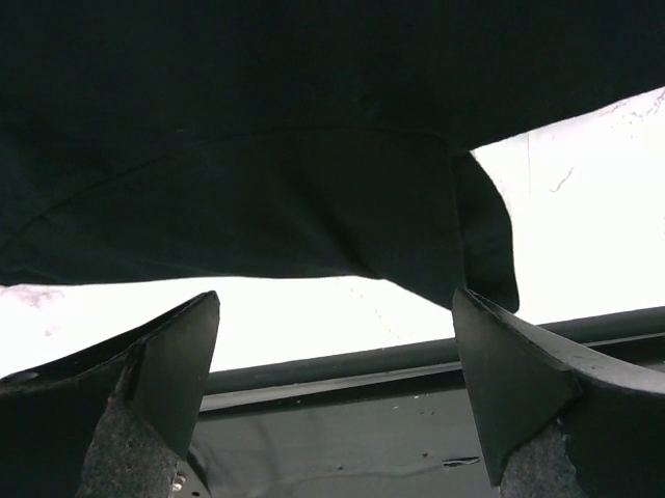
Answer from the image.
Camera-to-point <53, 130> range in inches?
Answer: The camera is 6.5 inches from point <53, 130>.
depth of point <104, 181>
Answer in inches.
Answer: Estimated at 6.7 inches.
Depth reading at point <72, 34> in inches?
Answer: Estimated at 5.8 inches.
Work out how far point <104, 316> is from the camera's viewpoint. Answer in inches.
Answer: Roughly 8.8 inches from the viewpoint.
